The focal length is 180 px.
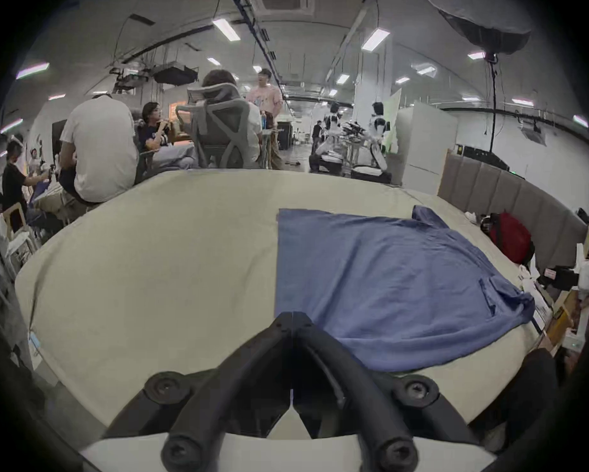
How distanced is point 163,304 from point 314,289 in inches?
8.93

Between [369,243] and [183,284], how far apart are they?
0.38 metres

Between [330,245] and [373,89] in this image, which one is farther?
[373,89]

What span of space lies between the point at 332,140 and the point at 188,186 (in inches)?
142.49

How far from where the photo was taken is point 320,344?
7.6cm

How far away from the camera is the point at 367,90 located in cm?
418.8

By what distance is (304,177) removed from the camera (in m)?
0.93

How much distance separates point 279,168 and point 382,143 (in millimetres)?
1871

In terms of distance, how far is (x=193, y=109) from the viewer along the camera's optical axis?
76.2cm

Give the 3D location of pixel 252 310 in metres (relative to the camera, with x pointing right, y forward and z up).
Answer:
(-0.055, 0.222, -0.099)

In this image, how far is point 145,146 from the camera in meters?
1.18

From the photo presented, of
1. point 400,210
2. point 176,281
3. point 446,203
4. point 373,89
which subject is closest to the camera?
point 176,281

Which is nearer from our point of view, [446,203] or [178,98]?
[446,203]

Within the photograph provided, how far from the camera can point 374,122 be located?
96.93 inches

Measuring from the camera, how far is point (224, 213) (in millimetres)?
469

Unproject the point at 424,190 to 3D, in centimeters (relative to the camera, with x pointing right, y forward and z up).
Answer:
(246.5, 279.8, 86.2)

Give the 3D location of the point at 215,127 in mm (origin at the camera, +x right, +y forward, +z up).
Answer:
(-473, 900, 656)

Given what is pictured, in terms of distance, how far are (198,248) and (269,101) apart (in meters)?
2.61

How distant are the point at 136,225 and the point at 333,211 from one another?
1.910ft

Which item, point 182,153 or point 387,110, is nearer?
point 182,153

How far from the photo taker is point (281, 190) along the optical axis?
68.1 cm

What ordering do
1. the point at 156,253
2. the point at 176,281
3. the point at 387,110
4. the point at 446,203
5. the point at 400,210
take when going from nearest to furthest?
1. the point at 176,281
2. the point at 156,253
3. the point at 400,210
4. the point at 446,203
5. the point at 387,110

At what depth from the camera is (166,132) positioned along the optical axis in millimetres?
1390
